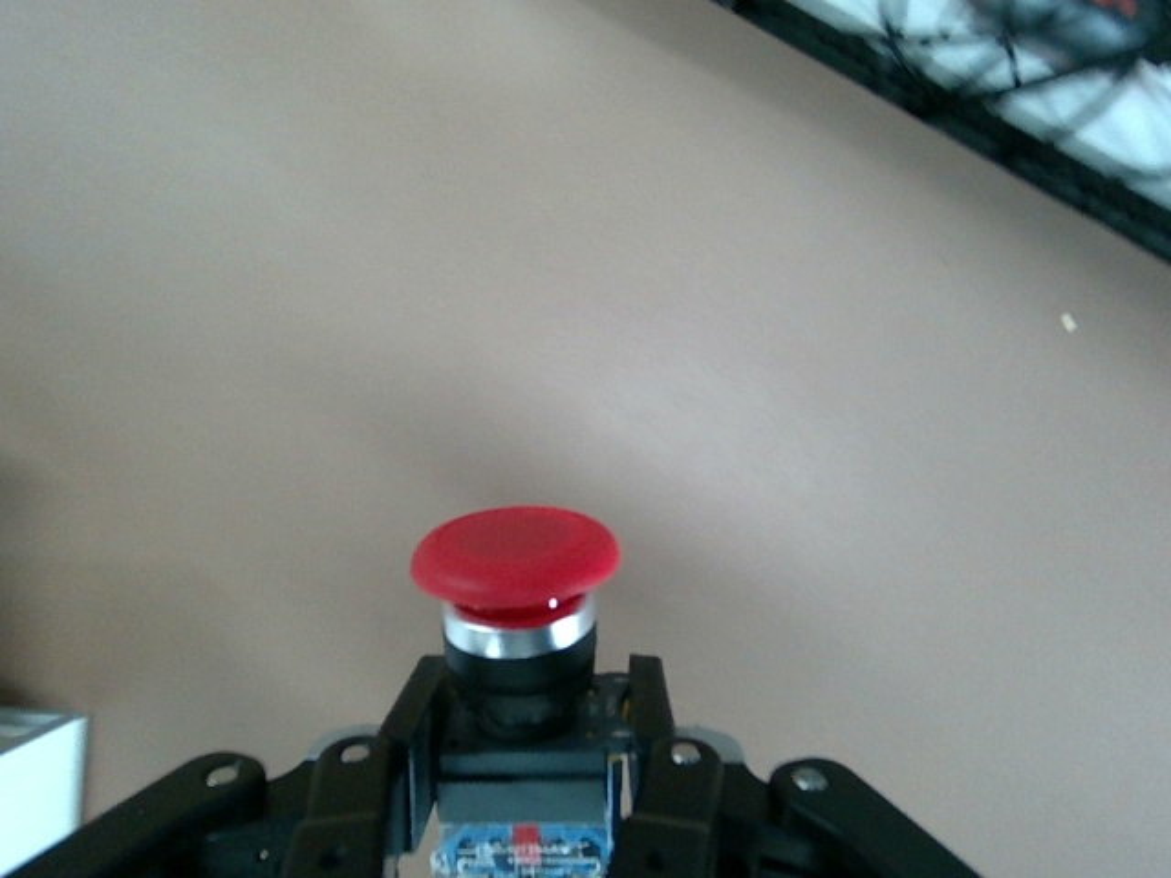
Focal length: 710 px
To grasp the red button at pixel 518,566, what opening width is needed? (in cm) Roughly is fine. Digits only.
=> 4
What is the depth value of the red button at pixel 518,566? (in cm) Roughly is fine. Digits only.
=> 13
